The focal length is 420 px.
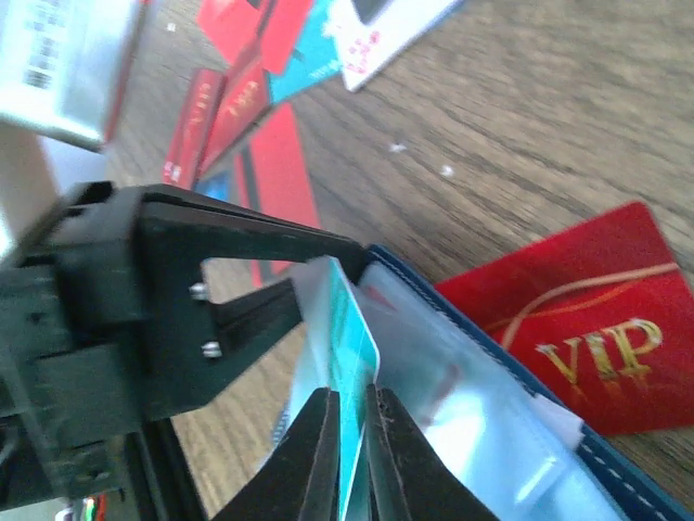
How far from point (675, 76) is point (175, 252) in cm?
13.9

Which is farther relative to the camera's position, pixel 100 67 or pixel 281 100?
pixel 281 100

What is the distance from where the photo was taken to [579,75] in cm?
12.2

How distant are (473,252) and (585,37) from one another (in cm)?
7.0

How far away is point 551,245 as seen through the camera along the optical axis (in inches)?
4.78

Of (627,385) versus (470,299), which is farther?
(470,299)

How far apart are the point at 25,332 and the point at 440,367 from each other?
103 millimetres

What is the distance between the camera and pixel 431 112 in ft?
0.517

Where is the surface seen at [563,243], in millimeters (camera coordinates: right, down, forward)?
(62, -5, 119)

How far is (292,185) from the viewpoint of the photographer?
0.211 meters

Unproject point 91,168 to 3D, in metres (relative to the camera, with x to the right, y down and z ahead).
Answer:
(-0.268, -0.097, 0.445)

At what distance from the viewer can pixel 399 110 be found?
16.9cm

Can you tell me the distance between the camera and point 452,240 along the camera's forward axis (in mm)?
144

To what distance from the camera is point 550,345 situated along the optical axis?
11.8cm

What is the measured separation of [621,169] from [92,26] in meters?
0.135

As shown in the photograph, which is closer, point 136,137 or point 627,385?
point 627,385

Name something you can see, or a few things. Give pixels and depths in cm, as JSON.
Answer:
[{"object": "teal card", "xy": [356, 343], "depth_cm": 11.4}]

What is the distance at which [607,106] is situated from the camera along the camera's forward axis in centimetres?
11.6
